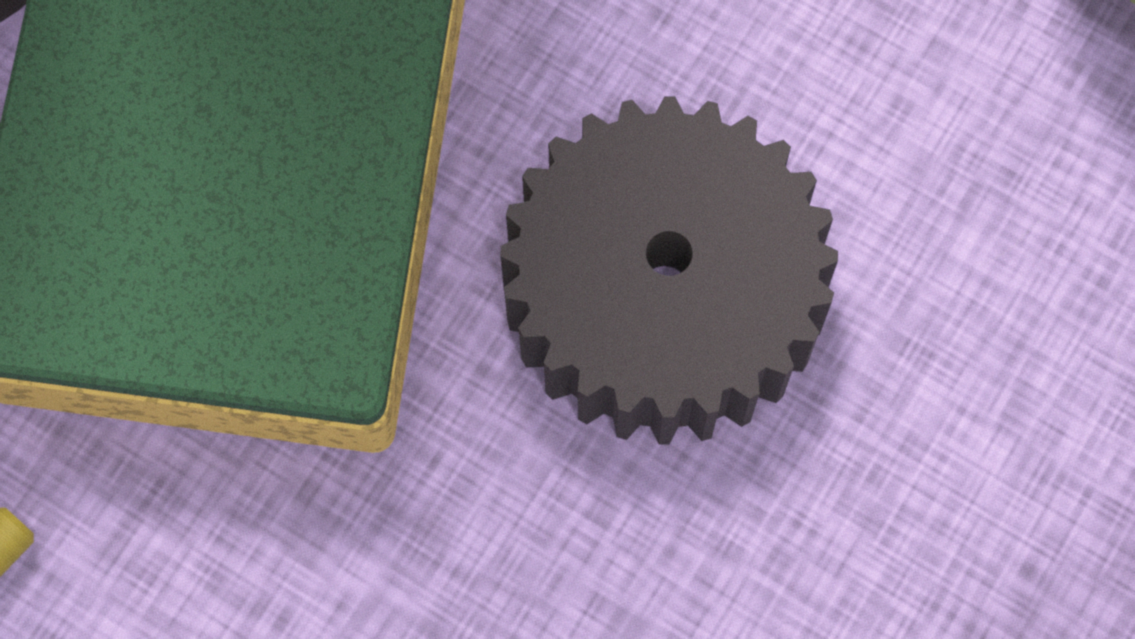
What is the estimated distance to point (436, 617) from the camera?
372 mm

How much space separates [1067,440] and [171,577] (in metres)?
0.147

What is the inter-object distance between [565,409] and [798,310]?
0.141 ft

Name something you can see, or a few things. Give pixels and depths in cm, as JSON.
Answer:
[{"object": "gear", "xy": [685, 224], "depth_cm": 37.1}]

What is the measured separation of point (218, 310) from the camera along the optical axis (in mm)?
360

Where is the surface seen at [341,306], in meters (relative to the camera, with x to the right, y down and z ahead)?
(-0.035, -0.002, 0.360)

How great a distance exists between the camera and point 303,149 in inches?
14.48

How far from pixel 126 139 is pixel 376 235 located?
0.043 meters

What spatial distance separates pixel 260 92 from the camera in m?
0.370

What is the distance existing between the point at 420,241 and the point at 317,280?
0.024 metres

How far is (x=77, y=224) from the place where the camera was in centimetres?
36.4

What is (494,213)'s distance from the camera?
0.392m

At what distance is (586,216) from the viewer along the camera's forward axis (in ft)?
1.220

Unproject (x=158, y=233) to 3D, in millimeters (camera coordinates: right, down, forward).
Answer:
(-64, -13, 364)

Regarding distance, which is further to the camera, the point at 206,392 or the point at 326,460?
the point at 326,460

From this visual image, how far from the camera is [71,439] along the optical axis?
1.249 feet
